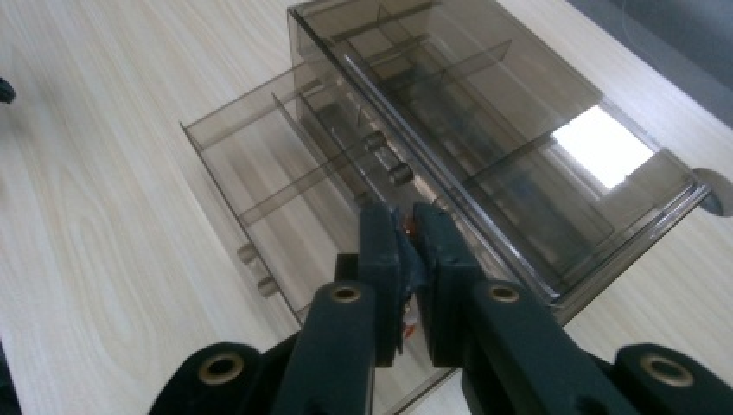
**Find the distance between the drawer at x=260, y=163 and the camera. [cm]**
30.3 centimetres

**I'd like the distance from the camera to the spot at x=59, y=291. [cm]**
24.8 centimetres

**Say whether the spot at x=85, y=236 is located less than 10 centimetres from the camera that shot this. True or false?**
false

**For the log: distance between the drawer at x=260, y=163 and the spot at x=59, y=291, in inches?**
6.3 inches

